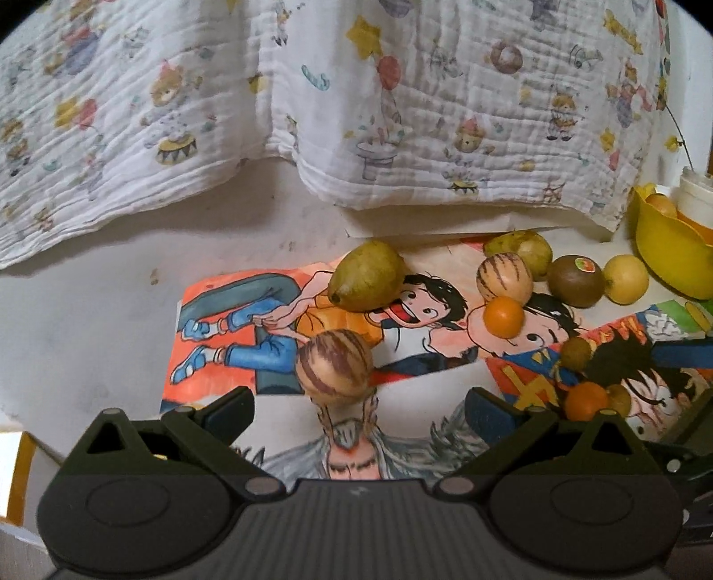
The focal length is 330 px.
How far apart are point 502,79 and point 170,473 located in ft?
1.108

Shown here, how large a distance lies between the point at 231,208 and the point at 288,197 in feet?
0.179

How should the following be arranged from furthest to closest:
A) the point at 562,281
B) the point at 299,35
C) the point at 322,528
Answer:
the point at 562,281 > the point at 299,35 > the point at 322,528

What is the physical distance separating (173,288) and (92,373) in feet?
0.709

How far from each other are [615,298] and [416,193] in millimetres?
246

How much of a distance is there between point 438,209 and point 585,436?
0.262 meters

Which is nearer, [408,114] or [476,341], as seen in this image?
[408,114]

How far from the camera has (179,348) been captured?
24.9cm

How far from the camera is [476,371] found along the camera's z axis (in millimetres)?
226

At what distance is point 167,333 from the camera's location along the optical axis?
1.111ft

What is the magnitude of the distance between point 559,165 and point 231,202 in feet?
1.106

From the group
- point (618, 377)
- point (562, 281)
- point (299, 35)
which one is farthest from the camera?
point (562, 281)

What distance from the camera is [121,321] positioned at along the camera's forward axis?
315 mm

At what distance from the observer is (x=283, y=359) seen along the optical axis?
9.46 inches

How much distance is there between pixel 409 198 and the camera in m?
0.246

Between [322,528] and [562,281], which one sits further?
[562,281]

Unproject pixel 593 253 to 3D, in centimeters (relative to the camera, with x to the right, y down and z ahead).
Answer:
(31.9, -7.6, 36.4)

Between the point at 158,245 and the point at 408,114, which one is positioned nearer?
the point at 408,114

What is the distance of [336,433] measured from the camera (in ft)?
0.638

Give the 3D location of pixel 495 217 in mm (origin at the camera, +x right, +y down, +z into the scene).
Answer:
(144, -97, 321)

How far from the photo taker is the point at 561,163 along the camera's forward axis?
0.926ft

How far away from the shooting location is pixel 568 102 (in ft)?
0.785

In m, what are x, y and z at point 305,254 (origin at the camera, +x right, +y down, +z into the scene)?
(-0.055, -0.055, 0.325)
